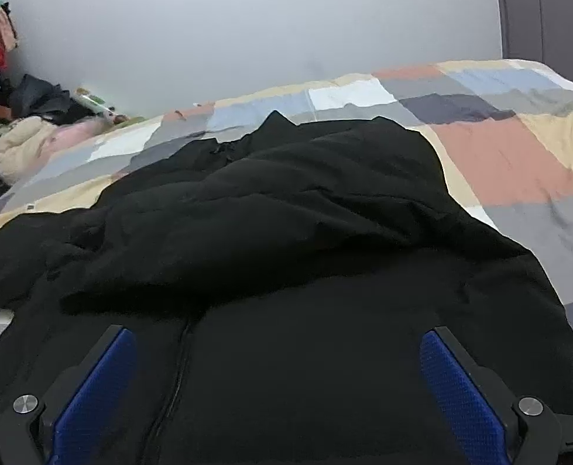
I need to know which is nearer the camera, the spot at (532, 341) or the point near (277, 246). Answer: the spot at (532, 341)
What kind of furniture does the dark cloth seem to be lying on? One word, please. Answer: Bed
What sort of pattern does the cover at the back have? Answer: Multicoloured blocks or patches
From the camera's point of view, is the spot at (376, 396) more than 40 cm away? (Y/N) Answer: N
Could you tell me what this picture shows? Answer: A large piece of black fabric, possibly a garment, lies partly folded over a multicoloured cover, with the gripper's blue-padded fingers at the lower edges of the view.
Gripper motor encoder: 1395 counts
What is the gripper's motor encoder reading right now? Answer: The gripper motor encoder reads 1395 counts.
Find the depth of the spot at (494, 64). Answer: 79.1 cm
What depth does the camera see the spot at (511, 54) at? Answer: 151.4 cm
